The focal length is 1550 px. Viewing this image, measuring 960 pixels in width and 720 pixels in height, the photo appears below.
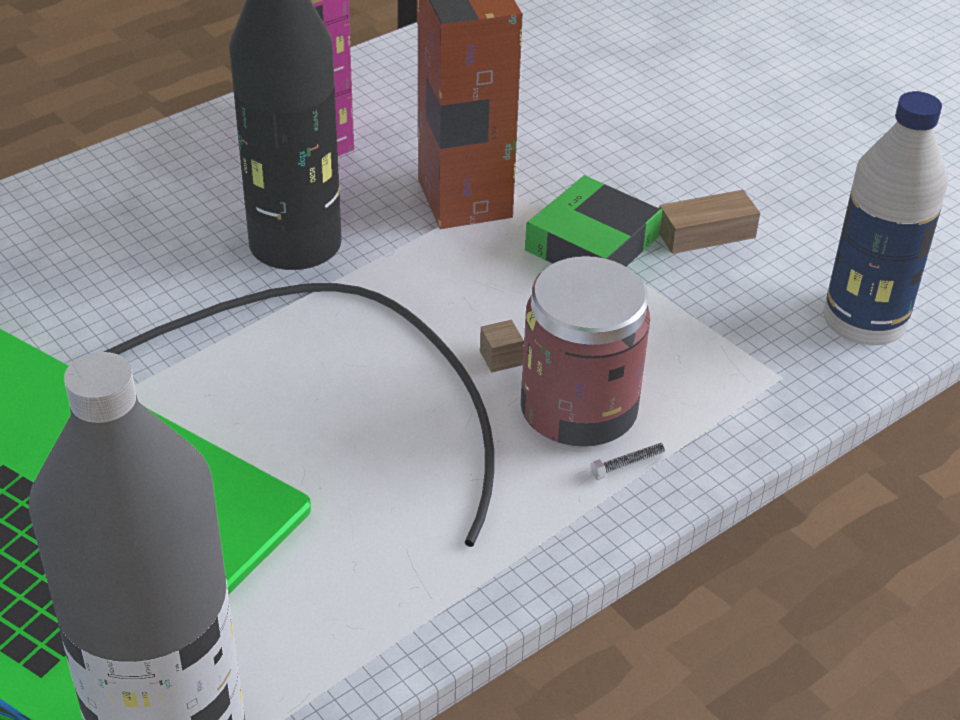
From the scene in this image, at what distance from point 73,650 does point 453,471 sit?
1.181ft

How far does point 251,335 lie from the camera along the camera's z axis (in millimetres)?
1187

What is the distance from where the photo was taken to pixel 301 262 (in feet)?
4.074

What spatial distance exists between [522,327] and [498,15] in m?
0.237

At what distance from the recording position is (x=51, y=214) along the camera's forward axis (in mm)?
1292

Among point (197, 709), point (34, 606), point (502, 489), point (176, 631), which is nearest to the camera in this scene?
point (176, 631)

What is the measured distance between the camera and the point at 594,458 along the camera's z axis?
43.31 inches

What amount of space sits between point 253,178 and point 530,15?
46.2 centimetres

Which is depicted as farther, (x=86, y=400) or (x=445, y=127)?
(x=445, y=127)

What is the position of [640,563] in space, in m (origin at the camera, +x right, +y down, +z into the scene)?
(0.107, 0.136, 1.035)

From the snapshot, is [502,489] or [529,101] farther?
[529,101]

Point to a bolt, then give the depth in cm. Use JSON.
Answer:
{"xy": [625, 460], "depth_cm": 108.7}

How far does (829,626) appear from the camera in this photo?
2.038 m

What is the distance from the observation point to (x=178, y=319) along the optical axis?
3.897 ft

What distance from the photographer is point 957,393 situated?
237.0 cm

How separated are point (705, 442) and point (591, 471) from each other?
0.296 ft

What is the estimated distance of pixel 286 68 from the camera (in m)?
1.120

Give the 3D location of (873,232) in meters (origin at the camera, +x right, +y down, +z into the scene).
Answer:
(0.286, -0.093, 1.129)
